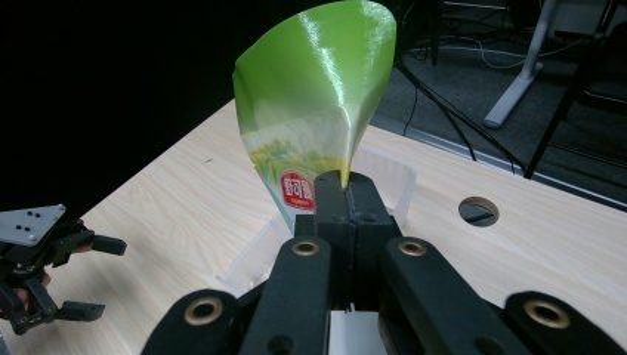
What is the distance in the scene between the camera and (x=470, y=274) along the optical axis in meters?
0.377

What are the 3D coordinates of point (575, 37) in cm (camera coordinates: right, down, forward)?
(130.4, -69.1, 158.3)

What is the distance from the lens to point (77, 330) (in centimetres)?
42.5

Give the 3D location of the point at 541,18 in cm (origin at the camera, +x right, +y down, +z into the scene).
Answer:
(92.2, -63.9, 128.3)

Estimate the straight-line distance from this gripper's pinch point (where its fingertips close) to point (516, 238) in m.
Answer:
0.379

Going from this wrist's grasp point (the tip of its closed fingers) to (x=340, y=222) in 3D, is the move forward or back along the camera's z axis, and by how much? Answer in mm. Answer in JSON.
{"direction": "back", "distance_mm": 32}

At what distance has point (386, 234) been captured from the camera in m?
0.079

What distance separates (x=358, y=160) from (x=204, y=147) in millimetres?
333

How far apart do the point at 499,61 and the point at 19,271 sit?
6.390ft

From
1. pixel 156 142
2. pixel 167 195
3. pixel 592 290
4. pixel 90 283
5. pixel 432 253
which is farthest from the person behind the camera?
pixel 156 142

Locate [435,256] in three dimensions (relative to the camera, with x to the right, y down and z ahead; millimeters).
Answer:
(26, 17, 68)

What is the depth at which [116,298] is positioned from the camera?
0.447 metres

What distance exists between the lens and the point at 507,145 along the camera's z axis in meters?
1.287

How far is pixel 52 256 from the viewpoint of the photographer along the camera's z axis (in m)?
0.372

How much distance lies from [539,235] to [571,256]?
3.7 cm

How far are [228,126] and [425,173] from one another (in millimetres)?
397

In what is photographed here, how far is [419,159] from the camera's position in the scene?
50.9cm

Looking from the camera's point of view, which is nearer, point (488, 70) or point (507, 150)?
point (507, 150)

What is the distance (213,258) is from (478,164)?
1.353 feet

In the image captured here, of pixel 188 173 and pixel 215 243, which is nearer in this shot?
pixel 215 243

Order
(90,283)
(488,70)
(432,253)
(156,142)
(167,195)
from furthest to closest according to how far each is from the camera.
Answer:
(488,70) > (156,142) > (167,195) > (90,283) > (432,253)

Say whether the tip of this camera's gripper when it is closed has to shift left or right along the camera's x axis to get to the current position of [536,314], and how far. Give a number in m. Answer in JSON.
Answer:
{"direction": "right", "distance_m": 0.030}

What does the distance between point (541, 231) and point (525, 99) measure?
4.282 feet

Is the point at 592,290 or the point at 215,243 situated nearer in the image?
the point at 592,290

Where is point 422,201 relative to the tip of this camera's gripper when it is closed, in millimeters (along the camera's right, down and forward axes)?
(146, 29, 342)

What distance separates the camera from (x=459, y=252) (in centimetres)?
39.7

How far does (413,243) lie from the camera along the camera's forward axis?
7.3 centimetres
